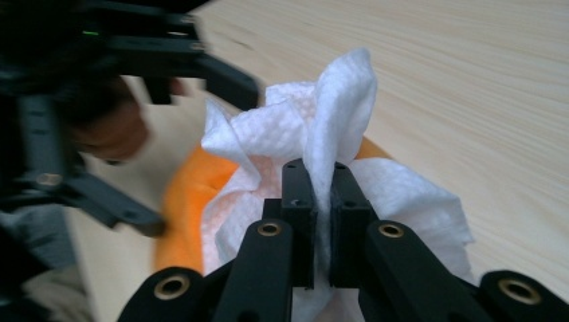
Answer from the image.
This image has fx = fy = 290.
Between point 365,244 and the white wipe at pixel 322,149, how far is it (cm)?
3.3 cm
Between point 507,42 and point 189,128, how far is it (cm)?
32.3 cm
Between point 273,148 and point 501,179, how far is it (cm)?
17.4 cm
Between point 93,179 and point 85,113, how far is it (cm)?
6.7 cm
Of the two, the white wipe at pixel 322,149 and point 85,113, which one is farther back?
point 85,113
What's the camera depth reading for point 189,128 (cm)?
30.1 cm
